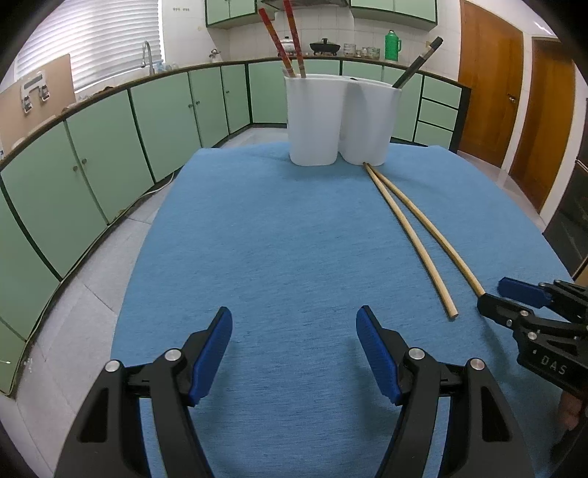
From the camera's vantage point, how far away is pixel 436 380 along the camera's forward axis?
0.056 m

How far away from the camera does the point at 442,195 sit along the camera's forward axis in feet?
0.823

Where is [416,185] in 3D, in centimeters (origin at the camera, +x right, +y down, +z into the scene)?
(16.6, -8.7, 26.3)

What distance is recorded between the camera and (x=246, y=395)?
107mm

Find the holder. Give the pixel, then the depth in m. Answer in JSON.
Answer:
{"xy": [341, 117], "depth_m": 0.242}

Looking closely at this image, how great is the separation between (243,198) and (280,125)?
2.202 m

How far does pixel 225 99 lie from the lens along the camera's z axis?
1604 mm

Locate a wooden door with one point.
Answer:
(488, 74)

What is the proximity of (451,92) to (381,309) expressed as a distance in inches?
85.36

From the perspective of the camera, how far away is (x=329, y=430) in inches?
3.62

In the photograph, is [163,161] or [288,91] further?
[163,161]

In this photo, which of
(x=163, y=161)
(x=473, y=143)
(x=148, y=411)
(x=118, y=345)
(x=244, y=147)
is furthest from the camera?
(x=473, y=143)

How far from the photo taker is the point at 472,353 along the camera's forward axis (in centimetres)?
11.1

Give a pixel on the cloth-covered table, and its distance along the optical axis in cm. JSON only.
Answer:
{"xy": [257, 239], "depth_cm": 19.4}

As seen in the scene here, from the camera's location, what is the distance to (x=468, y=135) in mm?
1744

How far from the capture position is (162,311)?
144 millimetres

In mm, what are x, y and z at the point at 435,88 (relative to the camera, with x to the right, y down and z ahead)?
(1209, -1371, 1252)

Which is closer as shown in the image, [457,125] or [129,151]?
[129,151]

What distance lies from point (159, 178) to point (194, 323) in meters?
1.486

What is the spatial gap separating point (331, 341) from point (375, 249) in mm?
90
